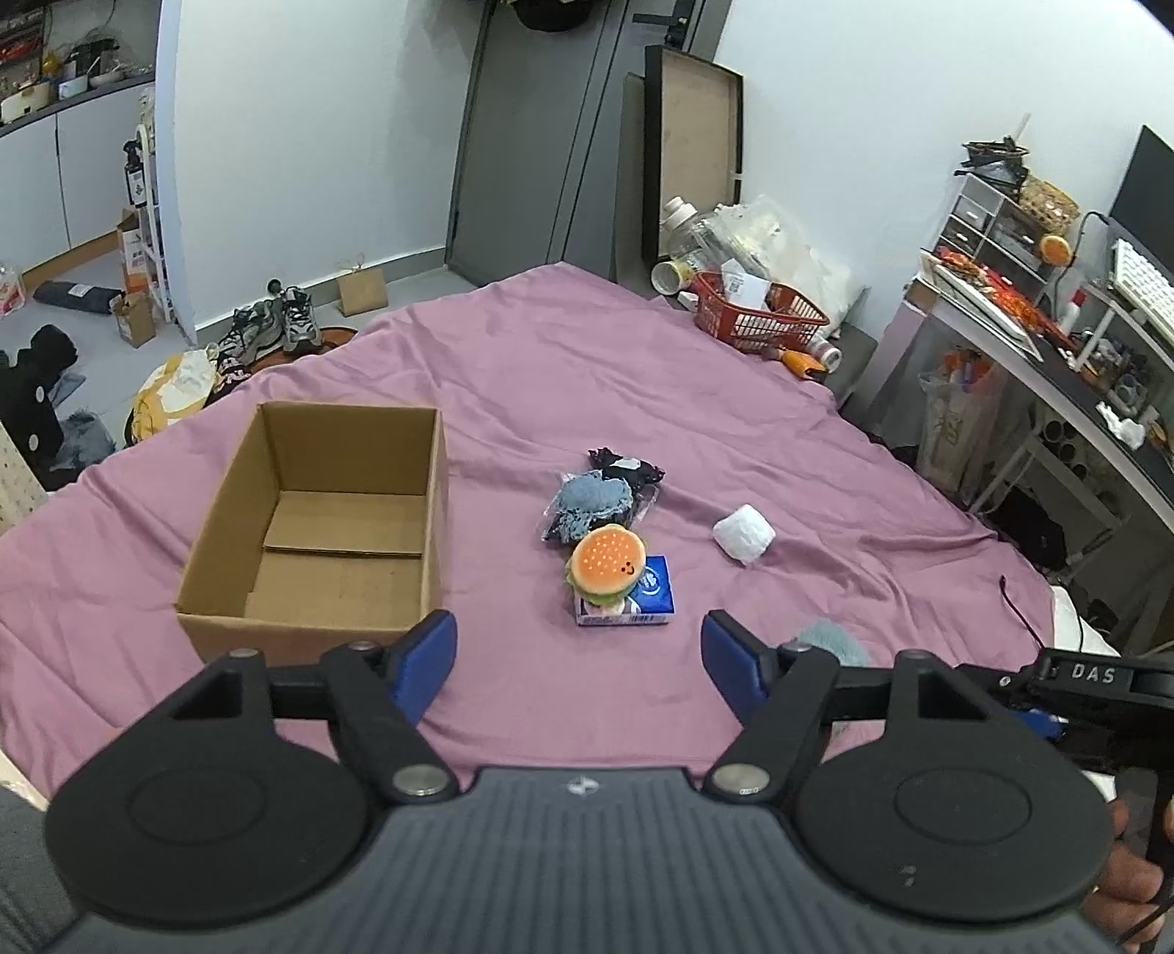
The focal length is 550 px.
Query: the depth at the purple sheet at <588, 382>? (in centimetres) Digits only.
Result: 60.8
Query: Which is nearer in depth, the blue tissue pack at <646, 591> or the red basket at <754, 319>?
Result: blue tissue pack
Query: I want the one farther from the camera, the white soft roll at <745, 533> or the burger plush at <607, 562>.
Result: white soft roll
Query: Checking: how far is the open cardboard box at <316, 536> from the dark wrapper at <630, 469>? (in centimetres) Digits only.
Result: 26.5
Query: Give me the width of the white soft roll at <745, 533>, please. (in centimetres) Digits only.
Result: 4.7
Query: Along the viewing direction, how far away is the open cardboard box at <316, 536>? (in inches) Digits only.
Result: 15.6
